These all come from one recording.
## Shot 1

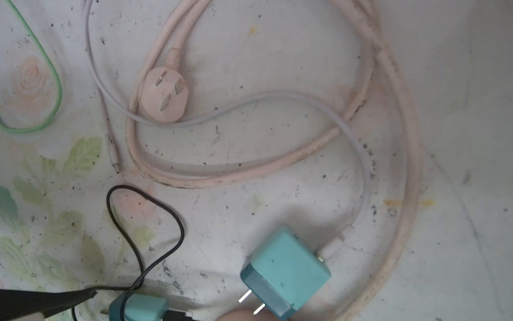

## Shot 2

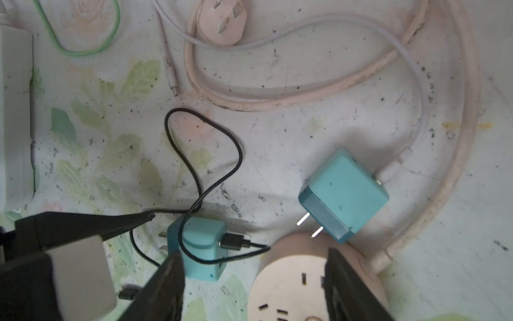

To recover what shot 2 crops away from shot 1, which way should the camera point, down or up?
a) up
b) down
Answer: a
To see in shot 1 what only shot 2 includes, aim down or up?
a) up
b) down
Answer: b
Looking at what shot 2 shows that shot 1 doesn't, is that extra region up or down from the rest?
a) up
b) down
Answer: b
